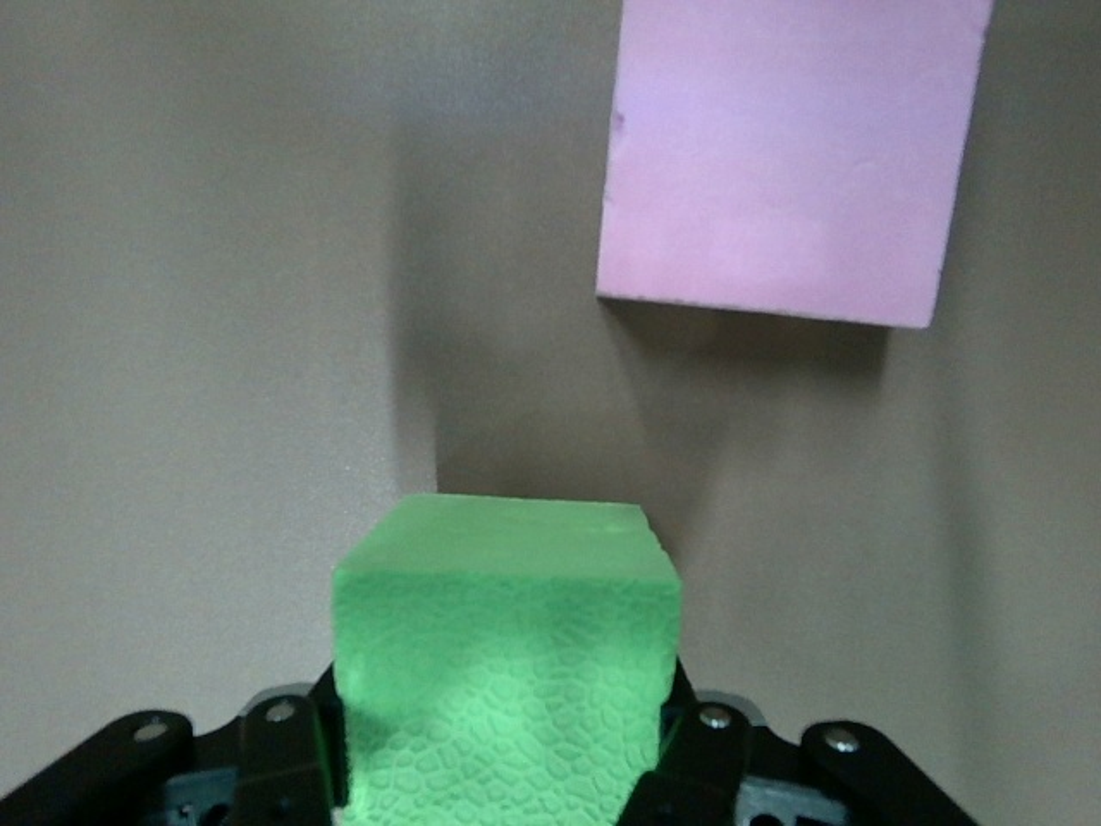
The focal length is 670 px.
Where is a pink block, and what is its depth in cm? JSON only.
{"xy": [790, 155], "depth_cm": 11.4}
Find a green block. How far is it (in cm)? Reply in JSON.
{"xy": [499, 646], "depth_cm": 11.5}
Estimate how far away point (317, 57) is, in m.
0.166
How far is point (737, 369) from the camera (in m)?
0.177
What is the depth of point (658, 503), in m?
0.185
